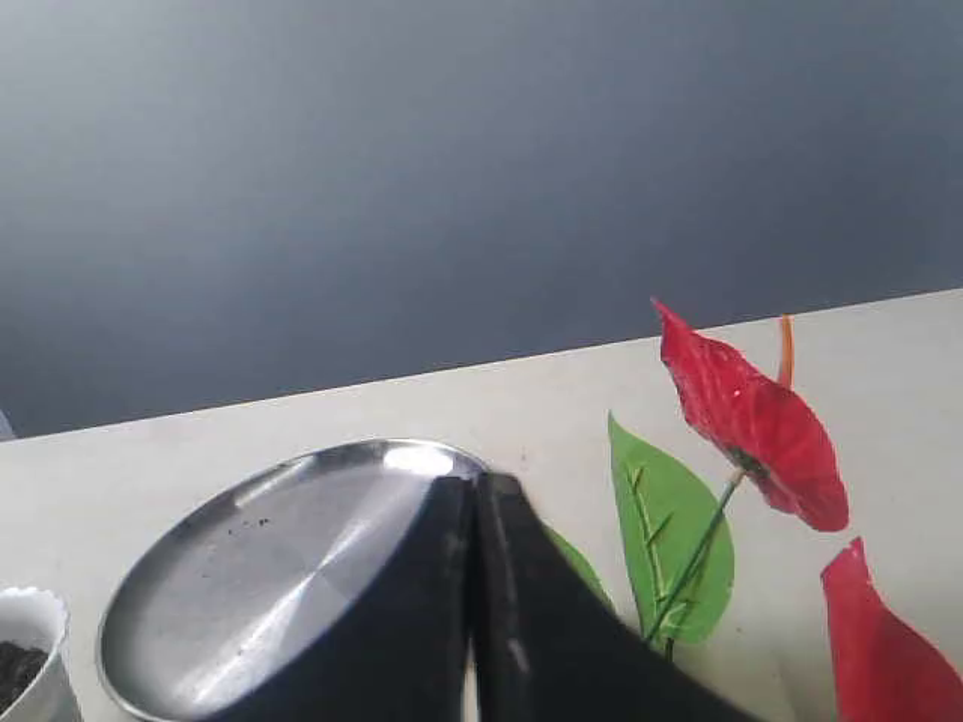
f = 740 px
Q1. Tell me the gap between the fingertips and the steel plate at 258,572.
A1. Approximately 40 cm.

